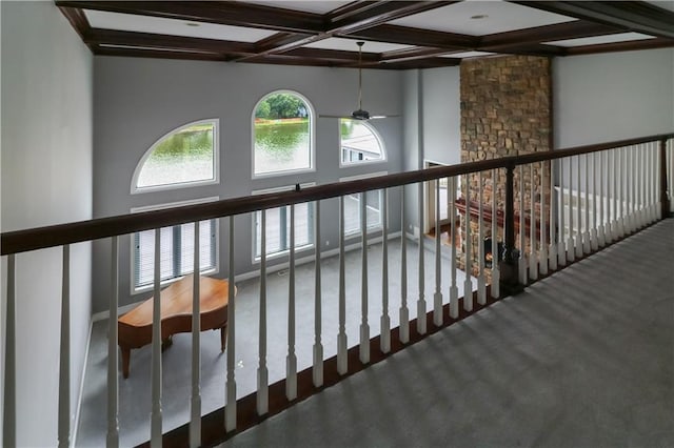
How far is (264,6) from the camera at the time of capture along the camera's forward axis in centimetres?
390

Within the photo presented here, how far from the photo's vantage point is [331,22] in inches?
169

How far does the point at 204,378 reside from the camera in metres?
5.54

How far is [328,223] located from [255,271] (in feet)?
6.10

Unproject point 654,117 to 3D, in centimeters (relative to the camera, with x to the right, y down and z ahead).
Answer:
(439, -148, 593)

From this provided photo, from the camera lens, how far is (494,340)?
85.4 inches

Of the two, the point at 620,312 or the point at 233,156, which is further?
the point at 233,156

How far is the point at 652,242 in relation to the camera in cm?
360

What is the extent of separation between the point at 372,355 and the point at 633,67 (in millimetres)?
6396

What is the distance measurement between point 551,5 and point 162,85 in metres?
5.92

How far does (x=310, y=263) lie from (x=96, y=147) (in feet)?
14.7

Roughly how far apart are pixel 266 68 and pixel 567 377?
7.51 meters

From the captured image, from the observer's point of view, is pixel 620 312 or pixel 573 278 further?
pixel 573 278

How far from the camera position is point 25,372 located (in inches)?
76.0

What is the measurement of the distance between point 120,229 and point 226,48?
535cm

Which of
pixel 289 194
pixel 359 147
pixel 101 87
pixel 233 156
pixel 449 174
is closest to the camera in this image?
pixel 289 194

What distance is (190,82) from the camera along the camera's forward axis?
722 cm

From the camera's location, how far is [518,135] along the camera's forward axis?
297 inches

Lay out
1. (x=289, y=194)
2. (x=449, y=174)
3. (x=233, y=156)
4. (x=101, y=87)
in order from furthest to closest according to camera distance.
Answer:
(x=233, y=156) → (x=101, y=87) → (x=449, y=174) → (x=289, y=194)

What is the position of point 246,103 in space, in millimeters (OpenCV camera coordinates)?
(-1668, -2234, 7938)

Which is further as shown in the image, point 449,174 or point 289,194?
point 449,174

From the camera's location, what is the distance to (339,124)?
9359 mm

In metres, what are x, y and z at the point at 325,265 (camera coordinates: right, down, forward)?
(-0.23, 0.88, 9.02)
